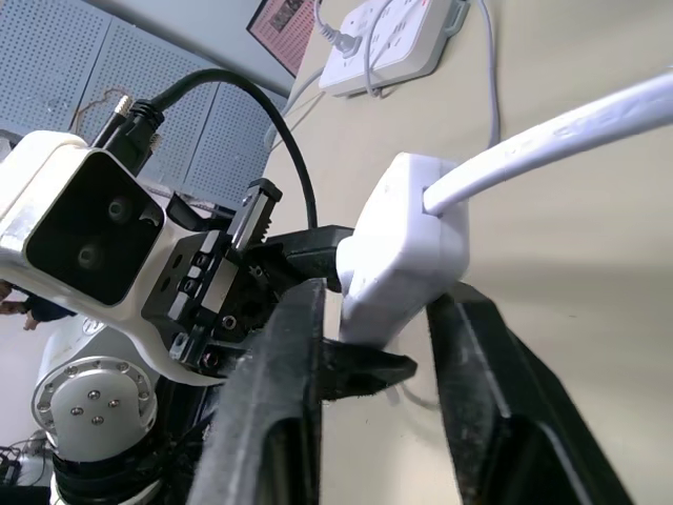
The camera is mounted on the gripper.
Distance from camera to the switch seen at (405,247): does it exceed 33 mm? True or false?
true
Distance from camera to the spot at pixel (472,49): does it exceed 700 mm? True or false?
false
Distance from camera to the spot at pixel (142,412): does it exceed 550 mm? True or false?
false
